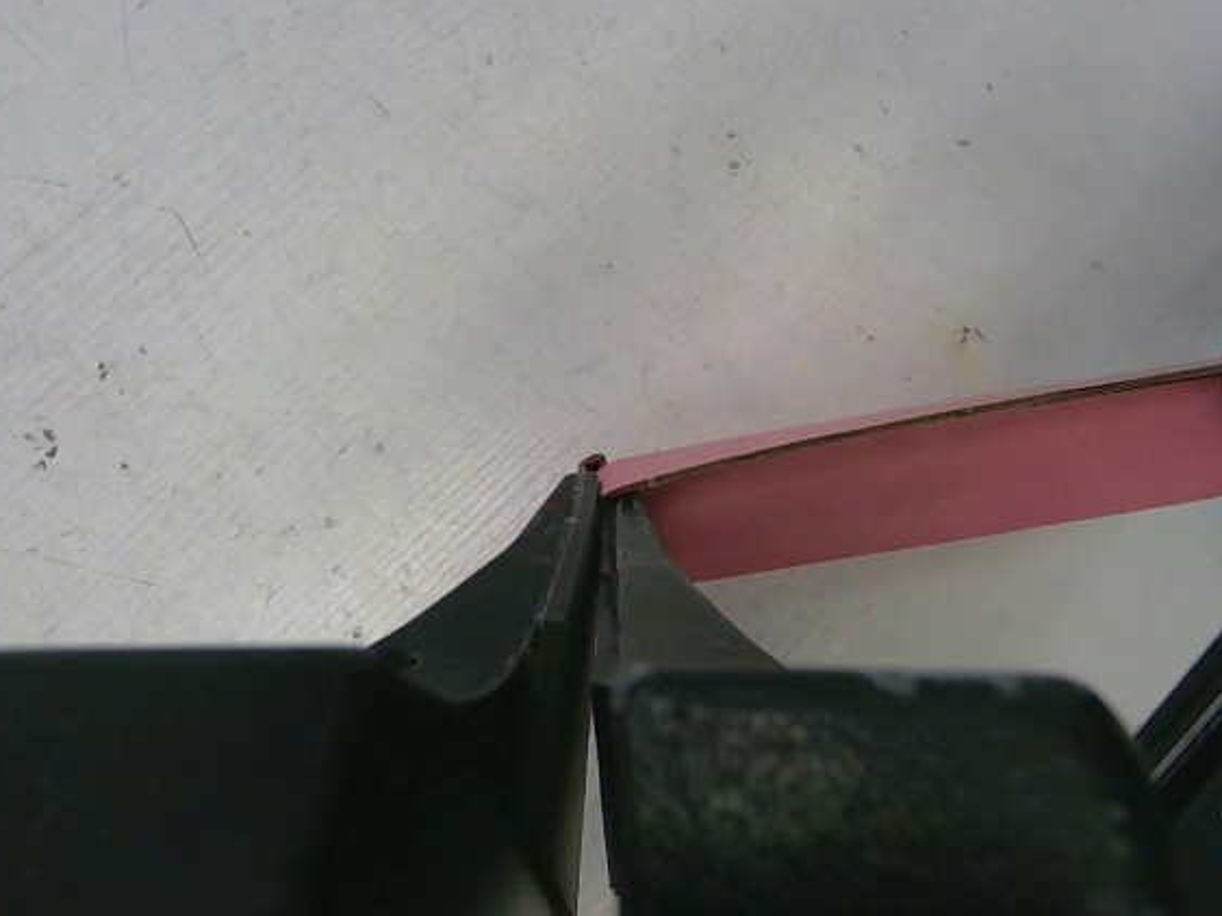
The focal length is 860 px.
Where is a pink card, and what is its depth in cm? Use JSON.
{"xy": [1012, 461], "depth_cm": 15.7}
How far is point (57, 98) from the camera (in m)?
0.26
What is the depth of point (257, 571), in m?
0.23
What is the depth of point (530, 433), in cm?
23.9
